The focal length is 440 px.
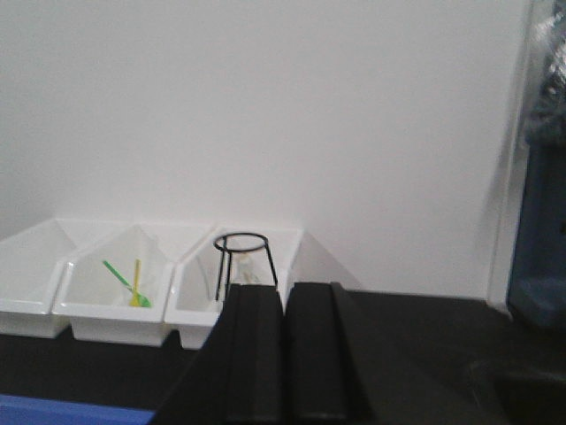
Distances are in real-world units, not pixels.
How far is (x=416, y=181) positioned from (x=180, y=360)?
1.451ft

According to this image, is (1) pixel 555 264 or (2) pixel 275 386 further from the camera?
(1) pixel 555 264

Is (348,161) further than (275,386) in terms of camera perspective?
Yes

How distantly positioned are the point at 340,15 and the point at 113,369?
58.6 centimetres

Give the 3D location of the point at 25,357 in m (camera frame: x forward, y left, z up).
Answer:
(0.589, 0.340, -0.210)

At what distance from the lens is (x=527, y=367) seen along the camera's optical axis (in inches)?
22.18

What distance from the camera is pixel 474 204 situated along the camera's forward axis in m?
0.700

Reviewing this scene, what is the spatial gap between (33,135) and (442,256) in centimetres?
74.3

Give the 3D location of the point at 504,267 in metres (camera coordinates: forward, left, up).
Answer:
(0.706, -0.357, -0.110)

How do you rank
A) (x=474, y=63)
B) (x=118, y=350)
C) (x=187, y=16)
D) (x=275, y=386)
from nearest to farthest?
(x=275, y=386) → (x=118, y=350) → (x=474, y=63) → (x=187, y=16)

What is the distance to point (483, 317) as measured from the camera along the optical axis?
68.3 cm

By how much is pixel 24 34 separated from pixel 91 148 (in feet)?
0.710

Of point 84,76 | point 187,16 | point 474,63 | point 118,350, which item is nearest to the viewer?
point 118,350

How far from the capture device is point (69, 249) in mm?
819

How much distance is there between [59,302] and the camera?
597 millimetres

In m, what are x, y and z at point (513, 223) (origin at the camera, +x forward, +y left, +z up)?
(0.687, -0.361, -0.038)

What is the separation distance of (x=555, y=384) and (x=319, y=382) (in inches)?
23.42

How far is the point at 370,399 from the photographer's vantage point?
69mm

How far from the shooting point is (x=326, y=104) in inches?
27.47

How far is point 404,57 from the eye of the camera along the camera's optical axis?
663 millimetres

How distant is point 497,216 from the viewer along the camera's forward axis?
69.9 cm

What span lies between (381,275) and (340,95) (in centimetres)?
31.3

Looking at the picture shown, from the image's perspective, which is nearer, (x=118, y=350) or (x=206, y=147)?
(x=118, y=350)
